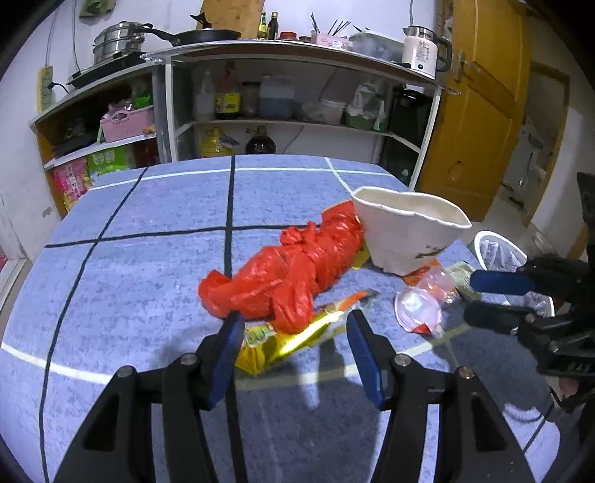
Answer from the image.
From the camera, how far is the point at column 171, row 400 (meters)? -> 0.052 m.
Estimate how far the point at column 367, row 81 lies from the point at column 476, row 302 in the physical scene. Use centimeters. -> 101.1 cm.
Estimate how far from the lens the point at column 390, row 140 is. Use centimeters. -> 105.8 cm.
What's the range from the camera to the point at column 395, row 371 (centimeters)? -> 6.9 cm.
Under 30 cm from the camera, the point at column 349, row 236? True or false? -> True.
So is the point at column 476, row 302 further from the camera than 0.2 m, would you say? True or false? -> False.
